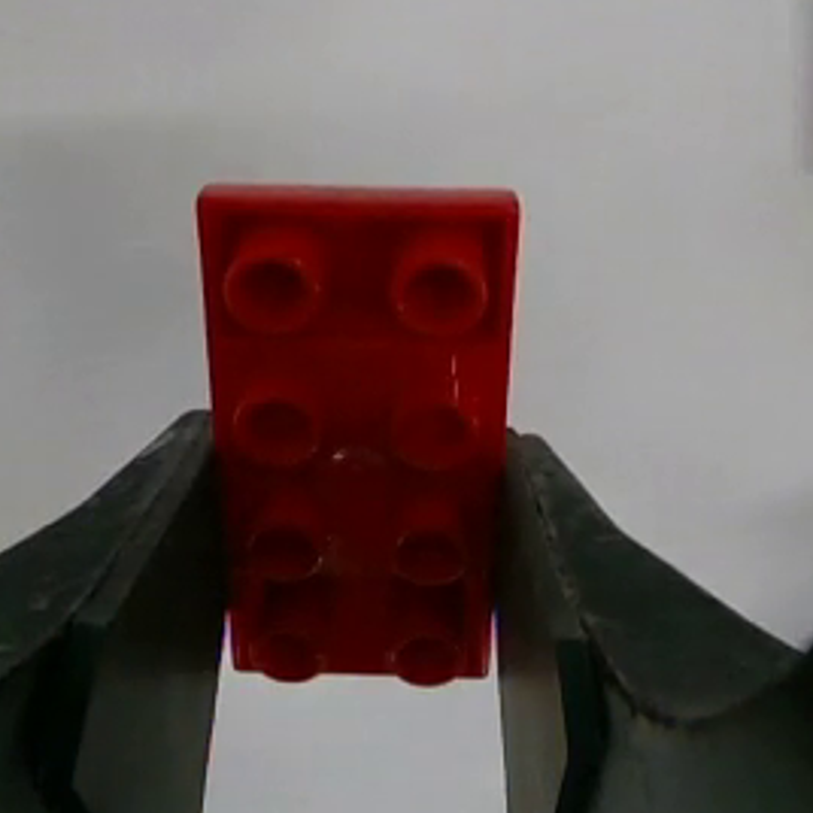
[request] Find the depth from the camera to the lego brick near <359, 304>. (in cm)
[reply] About 12.3 cm
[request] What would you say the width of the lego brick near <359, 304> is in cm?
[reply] About 3.1 cm
